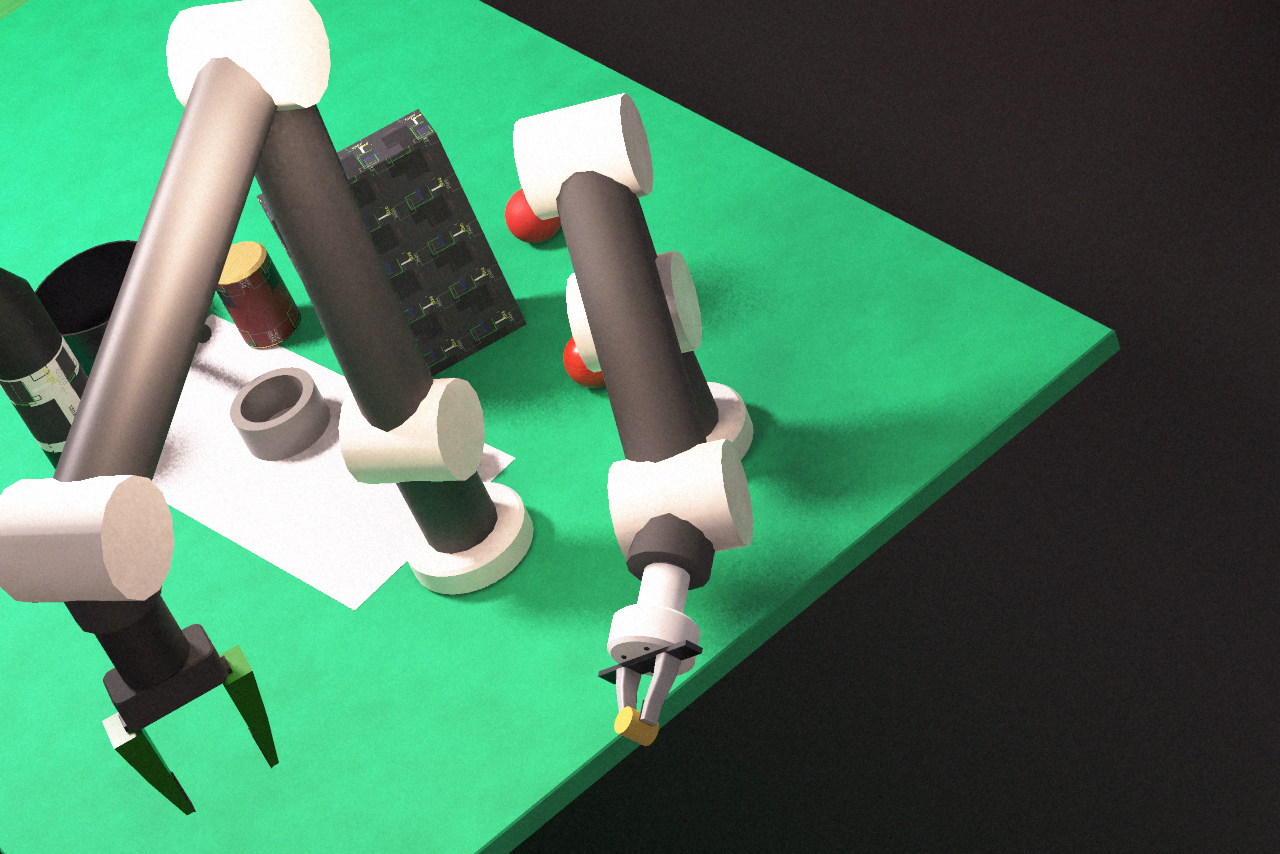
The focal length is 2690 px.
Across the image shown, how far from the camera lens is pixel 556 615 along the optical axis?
8.806 ft

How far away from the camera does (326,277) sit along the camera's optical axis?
8.317 ft

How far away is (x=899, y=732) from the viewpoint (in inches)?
132.69

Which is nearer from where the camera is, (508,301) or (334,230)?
(334,230)

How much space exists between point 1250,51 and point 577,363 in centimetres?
168.1

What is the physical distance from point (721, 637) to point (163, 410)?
629mm

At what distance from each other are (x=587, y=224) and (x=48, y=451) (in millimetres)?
866

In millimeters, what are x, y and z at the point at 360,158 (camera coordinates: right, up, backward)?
(-299, 287, -2878)

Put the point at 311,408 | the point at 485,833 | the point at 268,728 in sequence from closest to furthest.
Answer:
the point at 268,728, the point at 485,833, the point at 311,408

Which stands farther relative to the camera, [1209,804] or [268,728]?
[1209,804]

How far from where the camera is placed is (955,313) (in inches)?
110.96

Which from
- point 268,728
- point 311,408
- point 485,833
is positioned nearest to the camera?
point 268,728

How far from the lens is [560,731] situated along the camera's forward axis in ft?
8.418

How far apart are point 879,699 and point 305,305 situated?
2.894ft

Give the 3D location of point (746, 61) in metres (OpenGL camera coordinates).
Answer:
(0.180, 0.619, -4.564)

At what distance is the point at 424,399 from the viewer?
8.645 feet

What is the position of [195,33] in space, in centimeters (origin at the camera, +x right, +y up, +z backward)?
(-39.8, 35.2, -241.0)

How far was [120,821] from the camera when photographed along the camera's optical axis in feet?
8.774

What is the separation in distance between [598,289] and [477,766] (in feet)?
1.538

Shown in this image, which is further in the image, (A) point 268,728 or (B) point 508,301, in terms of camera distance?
(B) point 508,301

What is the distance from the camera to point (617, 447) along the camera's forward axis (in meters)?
2.840

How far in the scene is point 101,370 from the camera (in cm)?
223.3

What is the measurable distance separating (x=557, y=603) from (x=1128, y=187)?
1618 millimetres
